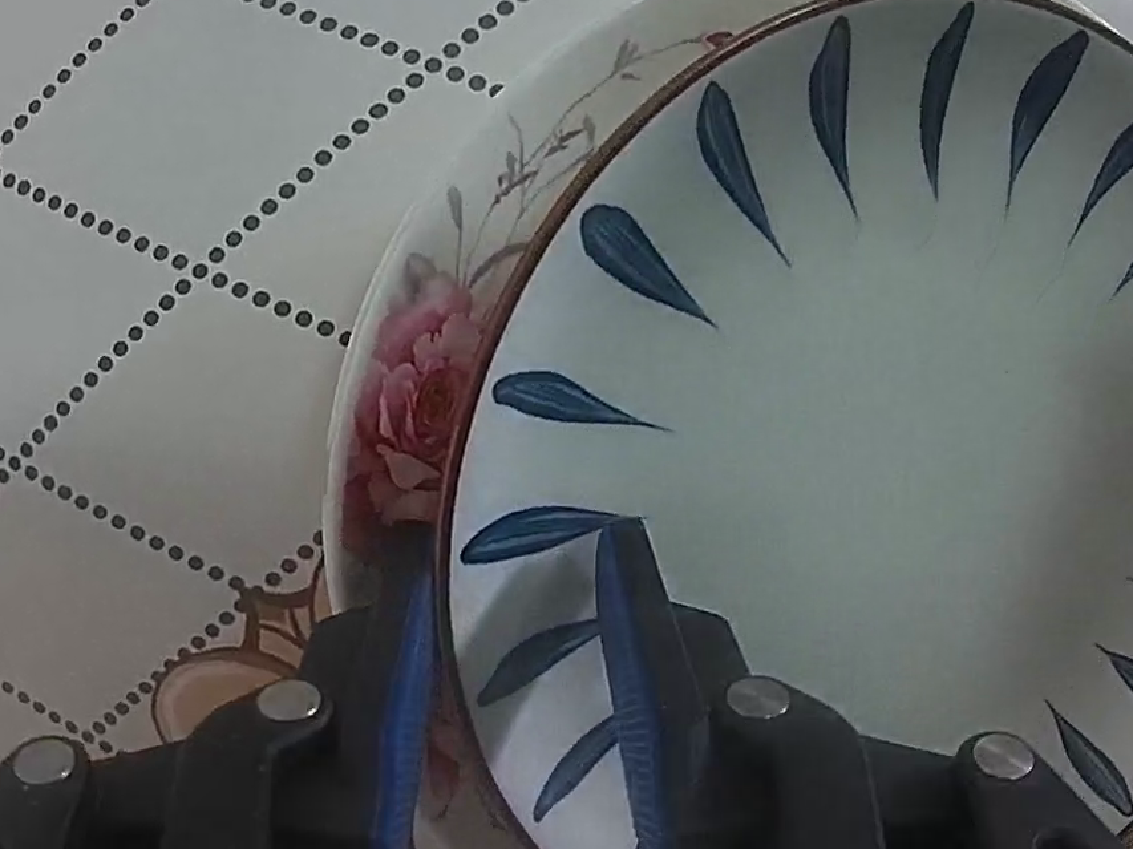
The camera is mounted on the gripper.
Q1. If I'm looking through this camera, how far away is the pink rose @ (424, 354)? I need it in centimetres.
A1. Roughly 12 centimetres

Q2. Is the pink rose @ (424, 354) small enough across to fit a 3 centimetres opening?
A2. Yes

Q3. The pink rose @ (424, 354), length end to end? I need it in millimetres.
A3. Roughly 37 millimetres

